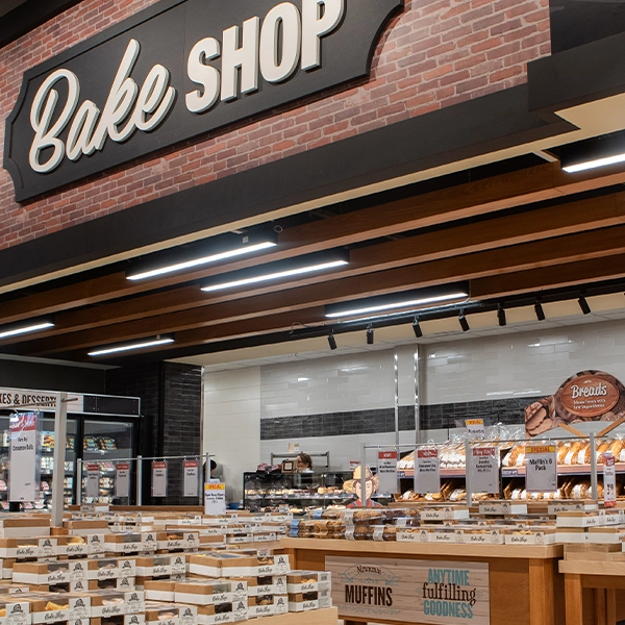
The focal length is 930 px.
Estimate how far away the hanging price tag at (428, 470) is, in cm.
675.8
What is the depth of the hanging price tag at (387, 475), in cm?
738.3
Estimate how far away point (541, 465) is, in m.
6.25
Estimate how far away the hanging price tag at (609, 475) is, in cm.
665.6
